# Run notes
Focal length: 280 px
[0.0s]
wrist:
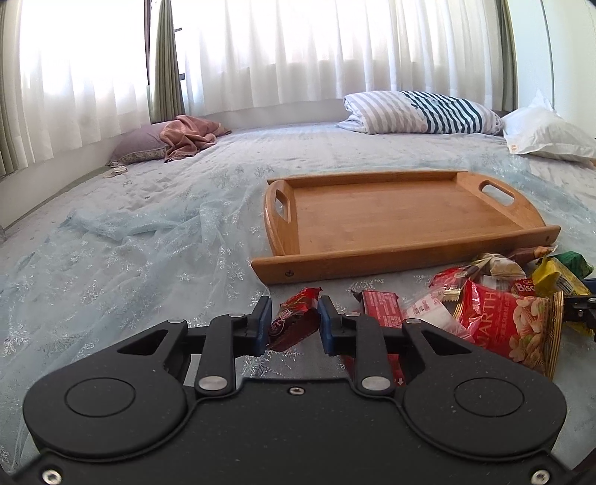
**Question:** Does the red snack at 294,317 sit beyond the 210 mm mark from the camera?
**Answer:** no

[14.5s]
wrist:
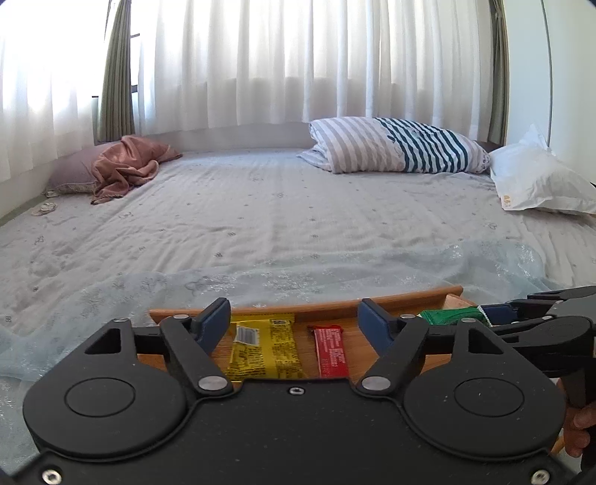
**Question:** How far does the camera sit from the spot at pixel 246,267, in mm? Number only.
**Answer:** 395

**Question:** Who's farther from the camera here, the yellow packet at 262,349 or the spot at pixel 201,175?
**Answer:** spot at pixel 201,175

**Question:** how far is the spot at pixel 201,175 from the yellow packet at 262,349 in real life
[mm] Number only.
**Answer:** 823

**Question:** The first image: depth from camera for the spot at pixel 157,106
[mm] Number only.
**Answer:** 1324

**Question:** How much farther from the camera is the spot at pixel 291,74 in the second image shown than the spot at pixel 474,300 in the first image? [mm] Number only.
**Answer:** 1137

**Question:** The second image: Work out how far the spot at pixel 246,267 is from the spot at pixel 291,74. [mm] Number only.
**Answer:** 1262

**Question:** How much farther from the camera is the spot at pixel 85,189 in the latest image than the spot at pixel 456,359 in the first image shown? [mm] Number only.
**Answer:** 704

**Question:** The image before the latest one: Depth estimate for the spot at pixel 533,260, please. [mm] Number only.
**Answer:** 198

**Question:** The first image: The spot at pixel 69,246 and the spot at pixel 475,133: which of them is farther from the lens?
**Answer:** spot at pixel 475,133

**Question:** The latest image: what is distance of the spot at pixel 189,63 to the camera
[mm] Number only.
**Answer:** 1204

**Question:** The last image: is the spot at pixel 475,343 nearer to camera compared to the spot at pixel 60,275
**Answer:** yes

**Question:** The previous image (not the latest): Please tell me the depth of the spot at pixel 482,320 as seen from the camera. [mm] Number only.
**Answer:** 138

